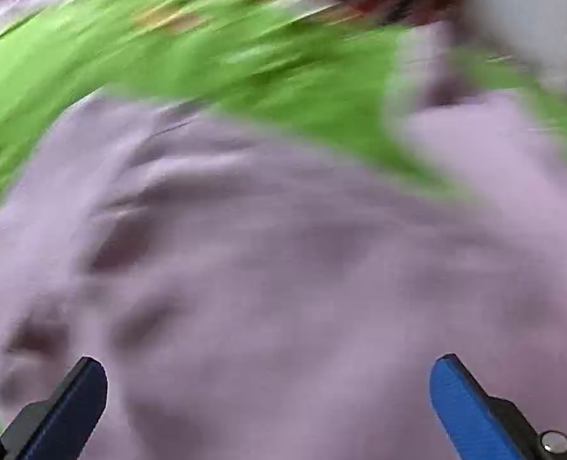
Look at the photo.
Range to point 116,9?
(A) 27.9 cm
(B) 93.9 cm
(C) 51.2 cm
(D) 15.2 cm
A
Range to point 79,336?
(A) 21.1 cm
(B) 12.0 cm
B
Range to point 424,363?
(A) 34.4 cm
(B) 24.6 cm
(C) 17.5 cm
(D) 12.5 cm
D
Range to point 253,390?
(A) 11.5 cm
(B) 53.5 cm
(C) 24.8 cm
A
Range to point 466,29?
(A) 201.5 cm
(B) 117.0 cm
B
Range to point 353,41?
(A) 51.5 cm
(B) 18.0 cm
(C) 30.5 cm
C
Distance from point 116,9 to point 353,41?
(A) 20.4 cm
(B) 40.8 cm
A
